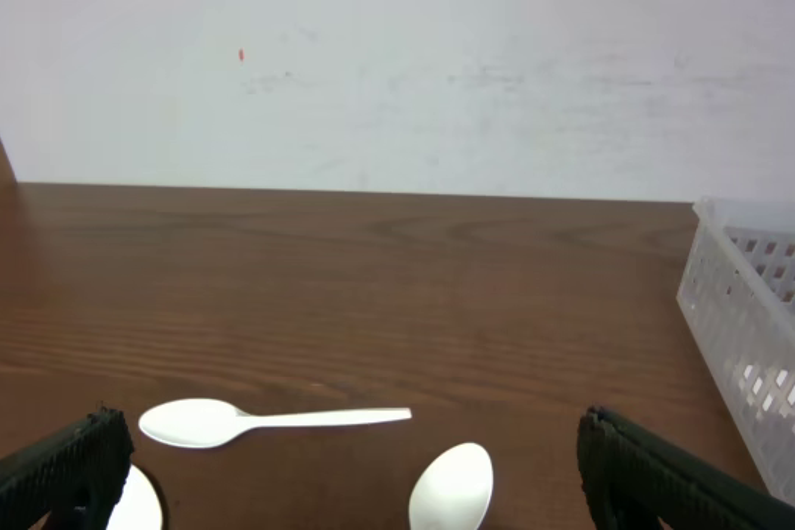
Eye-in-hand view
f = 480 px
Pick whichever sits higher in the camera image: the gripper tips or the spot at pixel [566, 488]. The gripper tips are higher in the camera image.
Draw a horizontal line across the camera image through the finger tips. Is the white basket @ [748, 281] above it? Yes.
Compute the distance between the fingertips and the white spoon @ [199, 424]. I'd put it at 22.9 cm.
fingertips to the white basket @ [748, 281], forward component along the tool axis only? I'd say 17.8 cm.
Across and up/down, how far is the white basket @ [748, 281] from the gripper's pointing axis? It's 23.8 cm right and 6.0 cm down.
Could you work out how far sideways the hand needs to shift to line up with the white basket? 23.8 cm right or so.
